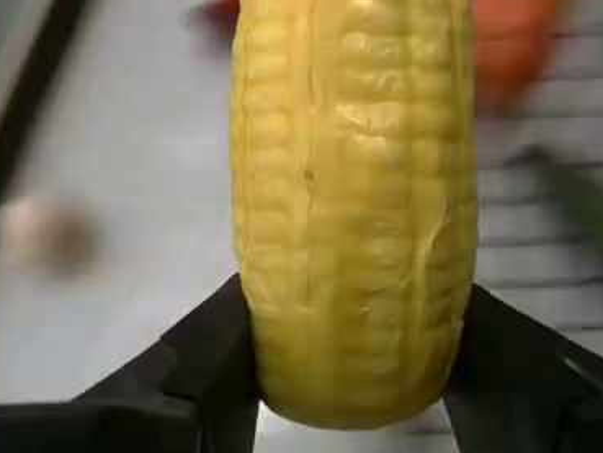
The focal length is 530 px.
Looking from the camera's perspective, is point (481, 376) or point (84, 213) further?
point (84, 213)

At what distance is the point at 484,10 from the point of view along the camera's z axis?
28.9 cm

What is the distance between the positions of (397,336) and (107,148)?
305mm

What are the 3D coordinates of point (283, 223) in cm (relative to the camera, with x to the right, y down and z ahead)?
(-0.3, -0.1, 8.0)

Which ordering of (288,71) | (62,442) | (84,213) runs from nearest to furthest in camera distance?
(62,442), (288,71), (84,213)

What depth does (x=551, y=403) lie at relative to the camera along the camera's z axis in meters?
0.07

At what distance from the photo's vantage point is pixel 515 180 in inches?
12.82

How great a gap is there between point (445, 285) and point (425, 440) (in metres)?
0.22

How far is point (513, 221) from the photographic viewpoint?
31.5cm

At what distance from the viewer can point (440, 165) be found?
7.8 cm

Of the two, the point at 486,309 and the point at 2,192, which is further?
the point at 2,192

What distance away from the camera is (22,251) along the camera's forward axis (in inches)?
11.00

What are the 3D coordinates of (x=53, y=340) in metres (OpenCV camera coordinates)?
(-0.138, 0.064, 0.295)

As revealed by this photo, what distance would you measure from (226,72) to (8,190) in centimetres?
16.0

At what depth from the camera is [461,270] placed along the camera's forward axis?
8.4 cm

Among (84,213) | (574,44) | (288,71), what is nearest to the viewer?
(288,71)

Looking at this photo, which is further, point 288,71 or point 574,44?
point 574,44

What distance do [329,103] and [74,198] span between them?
29.2 cm

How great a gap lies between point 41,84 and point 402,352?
361 mm

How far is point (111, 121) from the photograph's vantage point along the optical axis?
35.0cm

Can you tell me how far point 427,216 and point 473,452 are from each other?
42 mm

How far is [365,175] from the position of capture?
0.08 metres

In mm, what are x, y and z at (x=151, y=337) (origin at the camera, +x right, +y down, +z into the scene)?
(-83, 61, 295)
